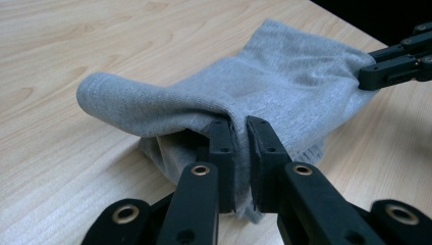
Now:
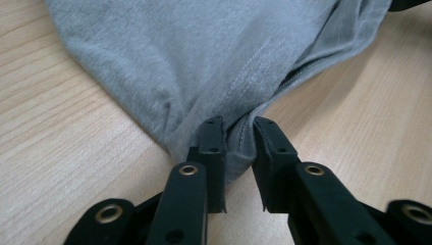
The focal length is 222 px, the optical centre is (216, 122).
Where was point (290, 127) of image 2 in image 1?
hidden
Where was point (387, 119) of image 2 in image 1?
hidden
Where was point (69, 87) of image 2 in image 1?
hidden
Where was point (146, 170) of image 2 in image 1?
out of view
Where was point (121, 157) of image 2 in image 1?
out of view
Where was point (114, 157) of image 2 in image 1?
out of view
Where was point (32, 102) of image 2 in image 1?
hidden
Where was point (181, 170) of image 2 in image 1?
on the gripper
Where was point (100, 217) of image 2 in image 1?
on the gripper
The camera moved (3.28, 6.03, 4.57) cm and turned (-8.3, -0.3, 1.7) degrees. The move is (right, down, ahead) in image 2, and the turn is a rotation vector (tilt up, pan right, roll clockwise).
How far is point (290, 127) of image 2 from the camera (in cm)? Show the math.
Match in image 1: hidden, so can't triangulate
Depth ≈ 14.4 cm
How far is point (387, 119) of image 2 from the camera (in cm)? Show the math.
Match in image 1: hidden, so can't triangulate
Depth ≈ 16.5 cm
